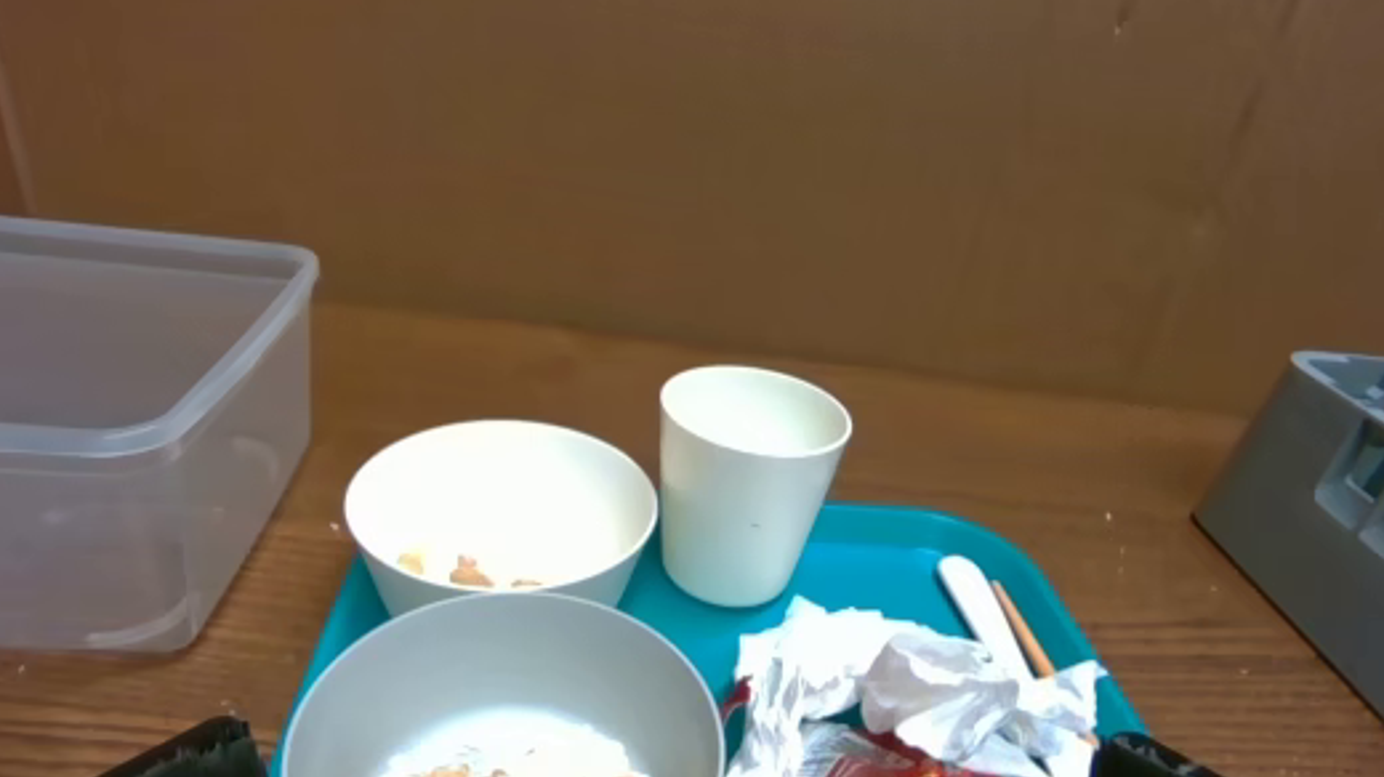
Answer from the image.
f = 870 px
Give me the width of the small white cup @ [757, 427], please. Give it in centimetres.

7

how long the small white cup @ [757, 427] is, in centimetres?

10

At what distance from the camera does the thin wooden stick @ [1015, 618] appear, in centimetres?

38

